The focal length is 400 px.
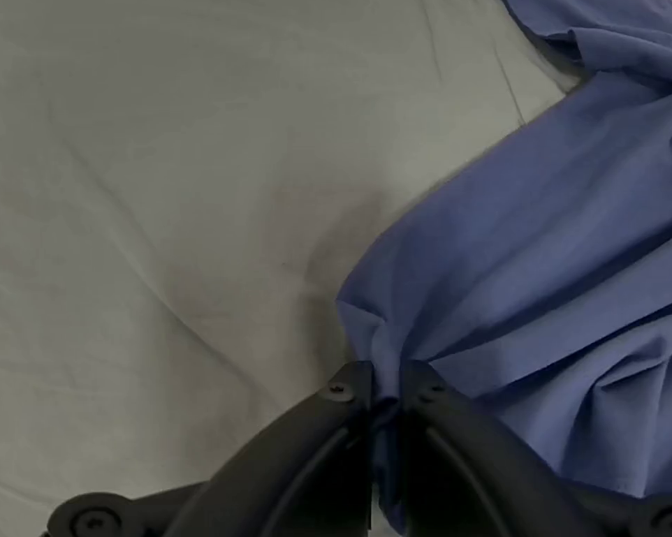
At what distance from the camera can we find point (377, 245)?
0.136m

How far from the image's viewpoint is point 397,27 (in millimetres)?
177

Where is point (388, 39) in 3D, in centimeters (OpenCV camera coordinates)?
(2.4, -11.4, 17.4)

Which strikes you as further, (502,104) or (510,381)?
(502,104)

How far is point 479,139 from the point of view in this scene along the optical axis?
0.501 ft

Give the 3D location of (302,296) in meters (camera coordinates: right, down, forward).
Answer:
(-0.012, 0.010, 0.136)

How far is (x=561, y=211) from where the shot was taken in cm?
13.3

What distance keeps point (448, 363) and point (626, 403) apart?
67 mm

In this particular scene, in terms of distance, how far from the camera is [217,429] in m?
0.123

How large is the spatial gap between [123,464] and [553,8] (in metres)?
0.303

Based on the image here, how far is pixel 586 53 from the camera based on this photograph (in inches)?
5.95

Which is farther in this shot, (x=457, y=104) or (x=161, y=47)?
(x=161, y=47)

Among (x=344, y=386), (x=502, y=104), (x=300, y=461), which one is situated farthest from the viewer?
(x=502, y=104)

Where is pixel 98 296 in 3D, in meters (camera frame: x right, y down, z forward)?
(-0.092, 0.014, 0.139)

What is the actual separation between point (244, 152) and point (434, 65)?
0.099m

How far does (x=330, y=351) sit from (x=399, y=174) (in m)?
0.072

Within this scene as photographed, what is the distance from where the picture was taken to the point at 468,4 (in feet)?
0.603

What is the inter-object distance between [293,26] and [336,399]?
17.9 centimetres

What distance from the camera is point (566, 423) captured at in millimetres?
113

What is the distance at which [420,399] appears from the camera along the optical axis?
91mm

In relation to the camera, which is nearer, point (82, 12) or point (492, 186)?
point (492, 186)

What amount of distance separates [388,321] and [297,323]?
0.099ft

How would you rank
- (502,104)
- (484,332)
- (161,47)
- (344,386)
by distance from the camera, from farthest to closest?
(161,47)
(502,104)
(484,332)
(344,386)
